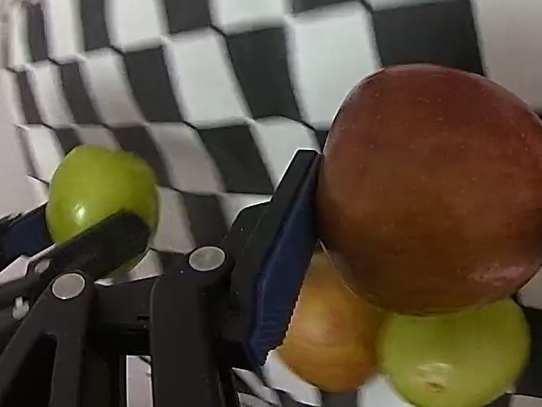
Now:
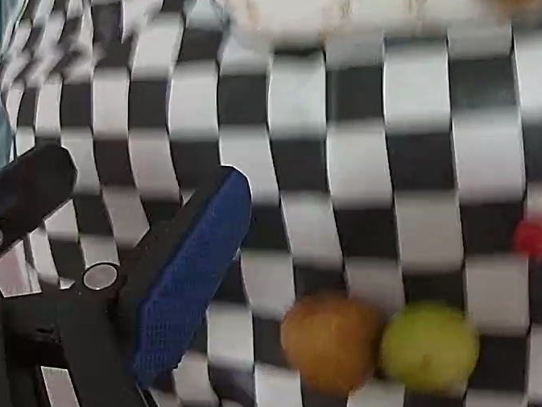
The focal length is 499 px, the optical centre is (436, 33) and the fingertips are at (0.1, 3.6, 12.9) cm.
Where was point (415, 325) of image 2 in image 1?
[413, 329]
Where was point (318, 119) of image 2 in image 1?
out of view
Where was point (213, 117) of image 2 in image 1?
[156, 16]
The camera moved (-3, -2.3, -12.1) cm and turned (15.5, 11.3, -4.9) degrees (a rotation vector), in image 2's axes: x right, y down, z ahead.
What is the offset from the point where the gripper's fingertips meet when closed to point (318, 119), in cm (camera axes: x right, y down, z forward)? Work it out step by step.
Match in image 1: out of view, so can't triangulate
Estimated depth ~ 29.7 cm
Right of the camera ~ -7.3 cm
Down from the camera ~ 5.3 cm
Offset = (right, down, depth) - fingertips = (-7.3, 5.3, 29.7) - (0.1, 3.6, 12.9) = (-7.4, 1.7, 16.8) cm
Between the fingers? no
